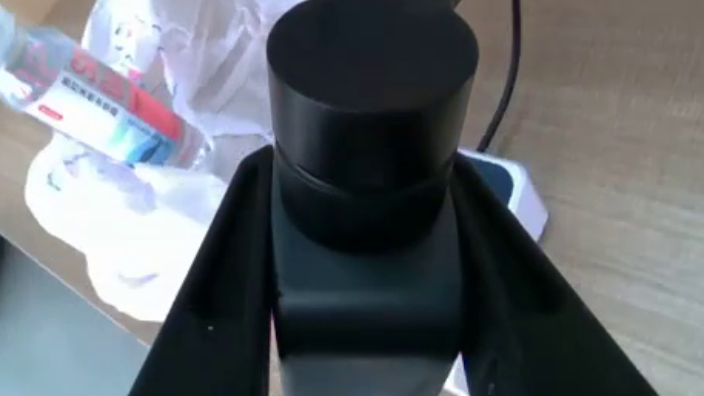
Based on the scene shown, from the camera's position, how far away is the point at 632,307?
246 millimetres

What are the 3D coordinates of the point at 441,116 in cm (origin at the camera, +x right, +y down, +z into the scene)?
(1.3, -1.2, 7.4)

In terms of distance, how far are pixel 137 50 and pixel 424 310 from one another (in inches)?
15.64

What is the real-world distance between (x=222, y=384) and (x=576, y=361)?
0.049 m

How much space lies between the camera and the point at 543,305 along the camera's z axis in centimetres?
8.4

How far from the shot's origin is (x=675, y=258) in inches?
9.61

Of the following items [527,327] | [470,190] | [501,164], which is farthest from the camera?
[501,164]

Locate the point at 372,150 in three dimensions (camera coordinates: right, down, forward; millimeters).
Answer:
(3, -7, 74)

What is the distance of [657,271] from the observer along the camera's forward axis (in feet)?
0.807

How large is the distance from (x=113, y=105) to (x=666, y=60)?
0.319m

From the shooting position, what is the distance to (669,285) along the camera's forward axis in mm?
243

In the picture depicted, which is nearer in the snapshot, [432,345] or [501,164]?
[432,345]

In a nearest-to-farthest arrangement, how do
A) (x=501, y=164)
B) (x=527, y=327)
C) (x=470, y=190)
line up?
1. (x=527, y=327)
2. (x=470, y=190)
3. (x=501, y=164)

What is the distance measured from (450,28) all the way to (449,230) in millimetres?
37

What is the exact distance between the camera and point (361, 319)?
0.089 m

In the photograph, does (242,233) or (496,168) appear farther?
(496,168)

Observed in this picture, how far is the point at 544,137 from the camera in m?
0.292

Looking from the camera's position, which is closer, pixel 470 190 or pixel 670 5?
pixel 470 190

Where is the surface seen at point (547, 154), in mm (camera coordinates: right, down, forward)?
(108, -24, 288)

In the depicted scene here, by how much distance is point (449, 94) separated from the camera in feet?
0.238

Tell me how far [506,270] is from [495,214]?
0.045 feet

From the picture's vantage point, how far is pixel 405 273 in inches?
3.58

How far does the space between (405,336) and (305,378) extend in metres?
0.024
